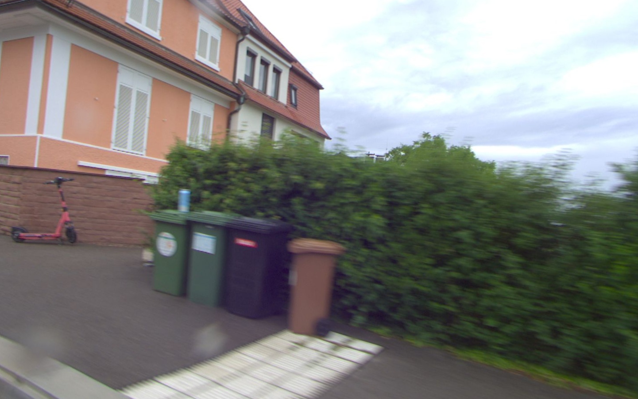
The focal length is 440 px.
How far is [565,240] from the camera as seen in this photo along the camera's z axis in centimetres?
446

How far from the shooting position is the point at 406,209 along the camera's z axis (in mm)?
4809

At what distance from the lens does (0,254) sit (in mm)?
6585

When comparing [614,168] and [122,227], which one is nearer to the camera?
[614,168]

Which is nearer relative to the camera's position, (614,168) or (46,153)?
(614,168)

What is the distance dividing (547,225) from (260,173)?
3.38 metres

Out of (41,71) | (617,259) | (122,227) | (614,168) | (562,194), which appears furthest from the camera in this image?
(41,71)

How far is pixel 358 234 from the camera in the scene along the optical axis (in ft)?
16.1

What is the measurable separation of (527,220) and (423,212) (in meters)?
0.99

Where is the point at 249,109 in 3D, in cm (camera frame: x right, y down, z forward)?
(-311, -385, 1942)

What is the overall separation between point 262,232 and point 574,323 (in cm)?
317

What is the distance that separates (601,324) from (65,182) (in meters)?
9.01

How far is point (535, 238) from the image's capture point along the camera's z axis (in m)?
4.44

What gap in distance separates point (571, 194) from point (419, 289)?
177 cm

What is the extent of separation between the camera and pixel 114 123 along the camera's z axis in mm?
13586

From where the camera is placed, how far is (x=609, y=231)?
4.27m

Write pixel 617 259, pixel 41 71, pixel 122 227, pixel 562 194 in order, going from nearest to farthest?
1. pixel 617 259
2. pixel 562 194
3. pixel 122 227
4. pixel 41 71

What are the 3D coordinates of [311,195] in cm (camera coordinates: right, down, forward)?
(-10, -4, 535)

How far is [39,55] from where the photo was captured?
457 inches

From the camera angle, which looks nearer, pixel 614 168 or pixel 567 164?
pixel 567 164

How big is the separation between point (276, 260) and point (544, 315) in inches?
116

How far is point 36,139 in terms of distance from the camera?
1141 centimetres

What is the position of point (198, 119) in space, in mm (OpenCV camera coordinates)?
(-4811, -3063, 17121)
